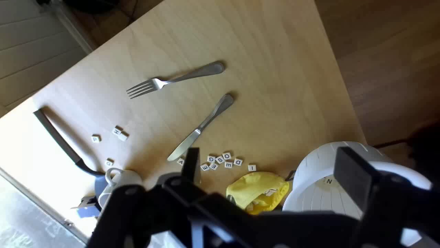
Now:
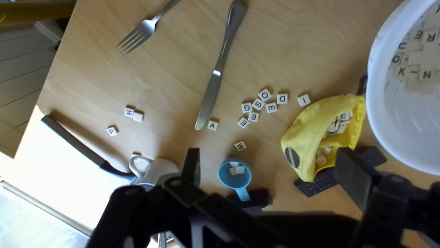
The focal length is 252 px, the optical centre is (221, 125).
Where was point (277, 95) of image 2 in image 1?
[235, 159]
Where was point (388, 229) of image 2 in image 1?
on the gripper
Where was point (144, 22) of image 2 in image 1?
[155, 79]
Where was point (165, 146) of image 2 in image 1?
[136, 162]
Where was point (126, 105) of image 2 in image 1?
[116, 125]
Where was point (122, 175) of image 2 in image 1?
[91, 172]
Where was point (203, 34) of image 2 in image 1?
[197, 104]
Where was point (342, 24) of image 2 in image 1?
[291, 134]
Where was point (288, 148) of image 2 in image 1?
[230, 196]
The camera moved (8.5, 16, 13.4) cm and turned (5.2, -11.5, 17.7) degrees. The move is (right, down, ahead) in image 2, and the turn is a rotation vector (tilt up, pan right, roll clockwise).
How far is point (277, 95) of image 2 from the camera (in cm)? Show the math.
Match in image 1: (235, 159)
Lens distortion: small
With the camera's turn undone = (235, 159) rotated by (-5.2, 11.5, -17.7) degrees = (301, 170)
Parallax in y = 170 - 95 = 75 px
Pixels from centre = 170 - 125 = 45 px
Depth = (focal length · move down - pixels from centre · move ahead) / parallax = (252 · 16 - 45 · 13.4) / 75 = (4032 - 603) / 75 = 3429 / 75 = 45.7 cm
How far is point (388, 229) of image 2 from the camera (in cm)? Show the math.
Match in image 1: it moves with the camera, so can't triangulate
Estimated depth ≈ 7.8 cm
